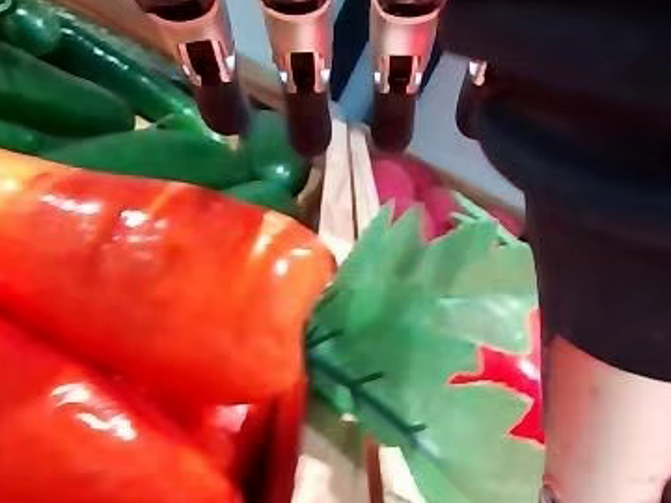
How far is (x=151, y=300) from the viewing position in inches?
3.00

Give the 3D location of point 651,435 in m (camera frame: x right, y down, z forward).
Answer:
(0.037, 0.021, 0.063)

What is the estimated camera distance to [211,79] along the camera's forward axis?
0.158 metres

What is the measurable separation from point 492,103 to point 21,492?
73mm

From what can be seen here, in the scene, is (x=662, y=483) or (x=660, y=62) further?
(x=662, y=483)

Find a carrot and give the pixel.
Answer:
[54, 267]

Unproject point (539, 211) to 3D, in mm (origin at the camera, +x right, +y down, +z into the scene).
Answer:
(22, -4, 60)

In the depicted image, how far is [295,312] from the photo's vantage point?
0.080 meters

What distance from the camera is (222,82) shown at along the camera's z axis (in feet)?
0.525

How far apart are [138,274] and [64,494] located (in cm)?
2.9

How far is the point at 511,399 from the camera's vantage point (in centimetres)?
10.5

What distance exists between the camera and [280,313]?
78 millimetres

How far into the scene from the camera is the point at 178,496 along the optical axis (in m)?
0.076

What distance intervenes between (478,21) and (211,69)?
0.114 m

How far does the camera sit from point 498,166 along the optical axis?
0.061 meters

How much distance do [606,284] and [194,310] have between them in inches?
2.01
